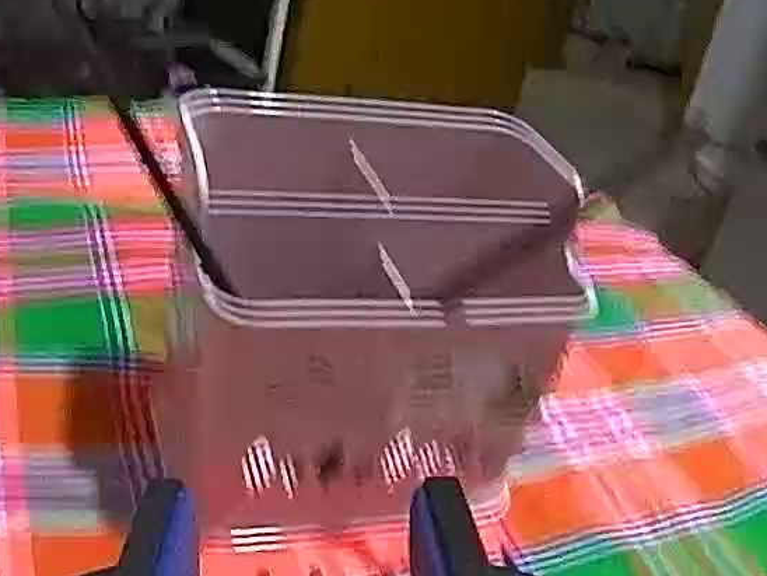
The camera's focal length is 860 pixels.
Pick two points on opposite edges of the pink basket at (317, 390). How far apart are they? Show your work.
Physical size ≈ 16.7 cm
Opposite edges: (365, 518), (392, 102)
Apparent size = √((392 - 365)² + (518 - 102)²) = 417 px
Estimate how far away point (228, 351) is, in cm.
27.2
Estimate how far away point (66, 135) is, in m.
0.594
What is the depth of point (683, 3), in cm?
367.5
